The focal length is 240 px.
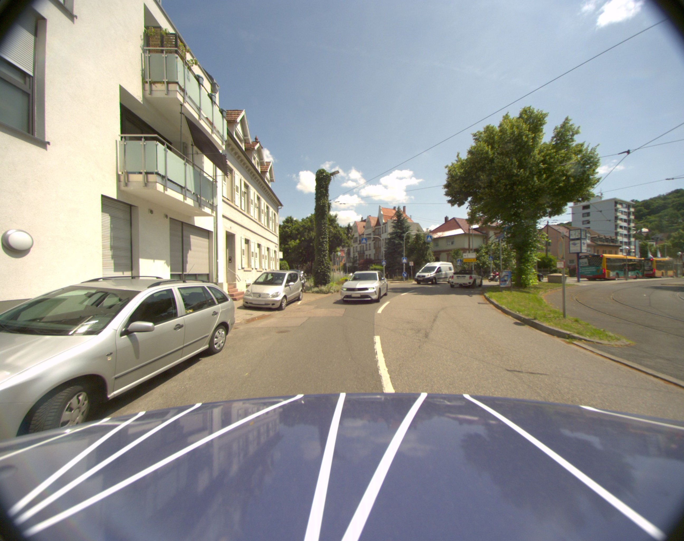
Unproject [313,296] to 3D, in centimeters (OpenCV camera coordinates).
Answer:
(-191, 148, 1531)

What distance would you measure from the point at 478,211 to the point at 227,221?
69.1ft

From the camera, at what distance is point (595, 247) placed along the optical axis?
2323 inches

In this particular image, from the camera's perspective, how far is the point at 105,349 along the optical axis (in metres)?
2.58

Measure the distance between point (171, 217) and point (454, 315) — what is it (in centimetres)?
1019

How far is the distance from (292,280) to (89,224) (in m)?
6.93

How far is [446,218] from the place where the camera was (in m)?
46.5

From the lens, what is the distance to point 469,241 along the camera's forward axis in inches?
1522

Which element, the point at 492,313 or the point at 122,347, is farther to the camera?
the point at 492,313

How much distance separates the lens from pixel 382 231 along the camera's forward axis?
6461 cm

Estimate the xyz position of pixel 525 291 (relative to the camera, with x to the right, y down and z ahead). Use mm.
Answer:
(10861, 1096, 14313)

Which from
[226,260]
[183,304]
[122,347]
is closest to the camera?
[122,347]

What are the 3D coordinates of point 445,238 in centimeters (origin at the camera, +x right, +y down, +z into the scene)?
(1773, -599, 4163)

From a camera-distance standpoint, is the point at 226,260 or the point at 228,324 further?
the point at 226,260

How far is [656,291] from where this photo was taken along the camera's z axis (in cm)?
1545

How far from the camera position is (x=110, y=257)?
20.5 ft

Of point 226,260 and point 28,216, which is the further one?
point 226,260

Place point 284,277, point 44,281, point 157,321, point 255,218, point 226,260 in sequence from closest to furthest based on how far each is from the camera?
point 157,321
point 44,281
point 284,277
point 226,260
point 255,218

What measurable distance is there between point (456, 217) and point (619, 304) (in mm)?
37284

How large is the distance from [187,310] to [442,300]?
10547 millimetres

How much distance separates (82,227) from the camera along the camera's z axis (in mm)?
5386

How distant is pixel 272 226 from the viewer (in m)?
22.1

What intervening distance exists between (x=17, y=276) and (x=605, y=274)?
142 ft
